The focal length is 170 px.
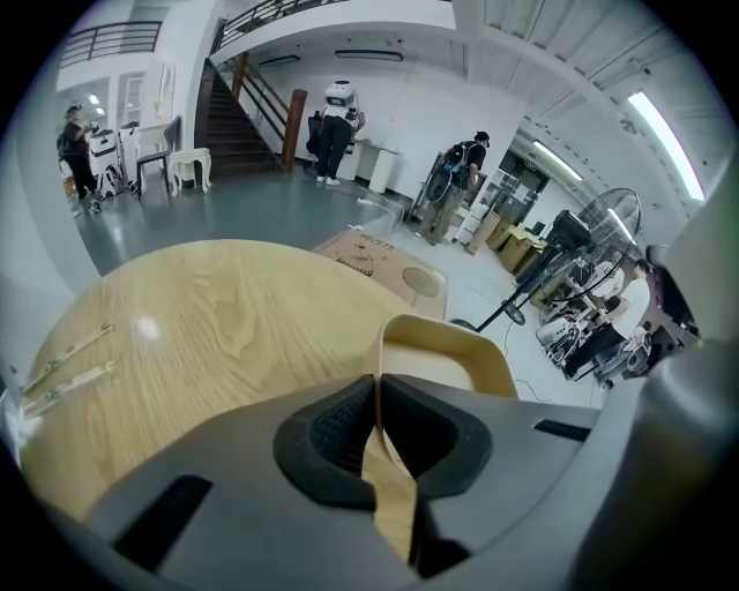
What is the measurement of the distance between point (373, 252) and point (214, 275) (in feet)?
3.26

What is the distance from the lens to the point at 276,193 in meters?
1.54

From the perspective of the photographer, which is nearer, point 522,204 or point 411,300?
point 411,300

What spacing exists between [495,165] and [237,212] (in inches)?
141.12

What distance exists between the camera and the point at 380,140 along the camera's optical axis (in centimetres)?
253.8

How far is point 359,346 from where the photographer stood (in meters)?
0.19

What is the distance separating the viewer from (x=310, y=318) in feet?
0.63

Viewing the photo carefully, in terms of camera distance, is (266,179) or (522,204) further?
(522,204)

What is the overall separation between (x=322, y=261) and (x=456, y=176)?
2.45 m

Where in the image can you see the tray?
[445, 346]

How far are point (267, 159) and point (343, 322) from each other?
3.24 metres

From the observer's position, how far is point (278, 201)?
1399 millimetres

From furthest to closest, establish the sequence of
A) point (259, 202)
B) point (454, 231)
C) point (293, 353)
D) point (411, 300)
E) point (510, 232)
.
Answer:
point (510, 232), point (454, 231), point (259, 202), point (411, 300), point (293, 353)

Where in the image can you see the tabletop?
(198,323)

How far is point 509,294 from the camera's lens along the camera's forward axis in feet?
7.52

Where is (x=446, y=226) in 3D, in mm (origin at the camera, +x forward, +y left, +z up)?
(2335, -1081, 953)

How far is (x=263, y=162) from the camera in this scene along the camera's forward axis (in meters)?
2.03

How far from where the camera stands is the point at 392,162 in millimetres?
2458

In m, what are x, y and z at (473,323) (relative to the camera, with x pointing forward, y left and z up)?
(1.502, -0.967, -0.299)
